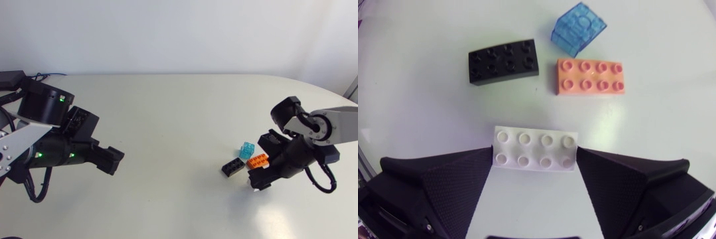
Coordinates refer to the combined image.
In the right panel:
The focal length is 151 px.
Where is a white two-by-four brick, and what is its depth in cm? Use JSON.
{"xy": [535, 150], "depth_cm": 11.0}
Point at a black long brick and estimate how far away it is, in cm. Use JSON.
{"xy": [504, 62], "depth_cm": 12.2}
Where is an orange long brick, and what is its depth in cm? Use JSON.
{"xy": [589, 77], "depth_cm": 12.1}
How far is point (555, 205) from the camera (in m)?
0.142
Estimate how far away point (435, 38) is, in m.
0.144
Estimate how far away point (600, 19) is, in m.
0.101
